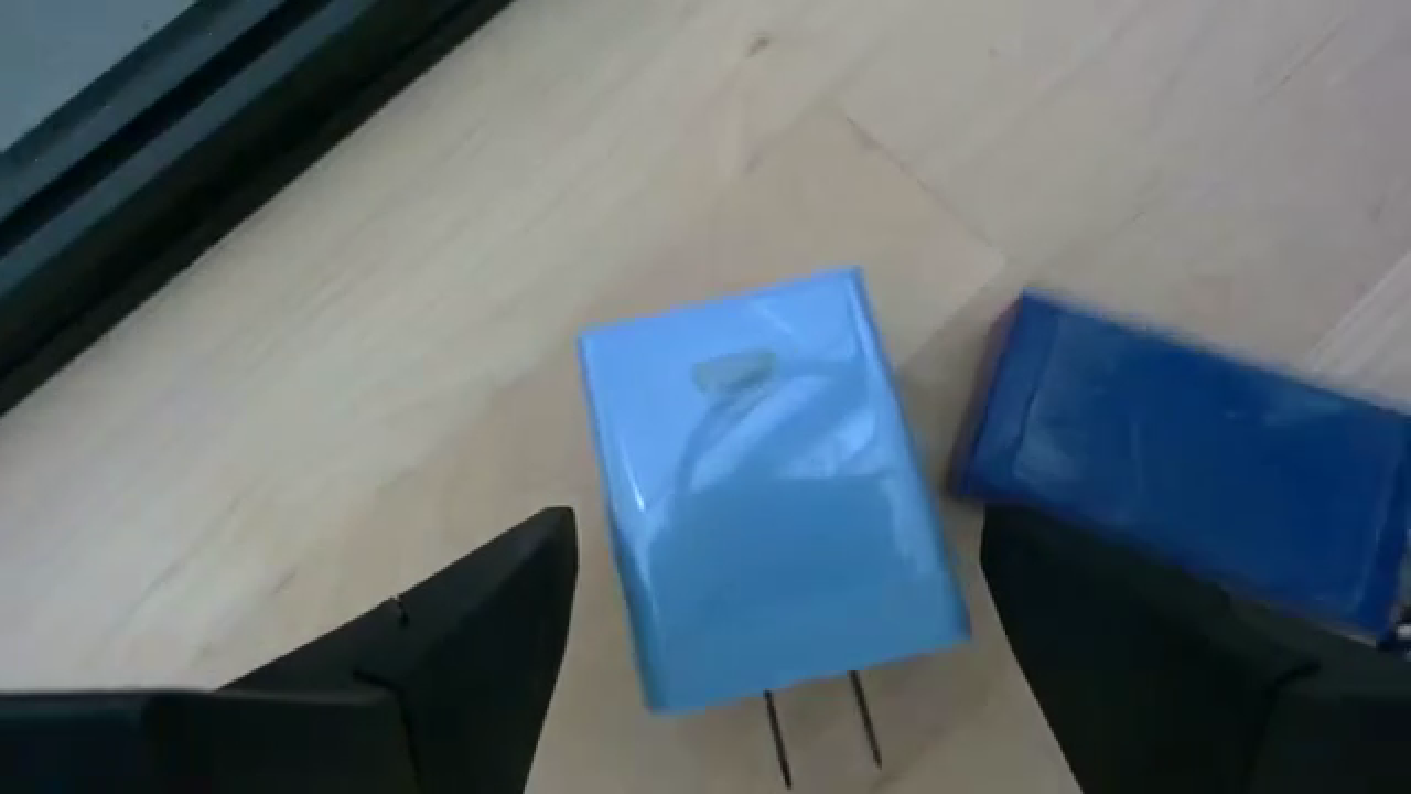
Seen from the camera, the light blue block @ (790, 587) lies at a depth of 92 mm.
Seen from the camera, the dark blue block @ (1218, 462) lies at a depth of 102 mm.
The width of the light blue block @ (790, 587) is 42 mm.
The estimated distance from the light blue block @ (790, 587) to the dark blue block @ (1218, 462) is 66 mm.
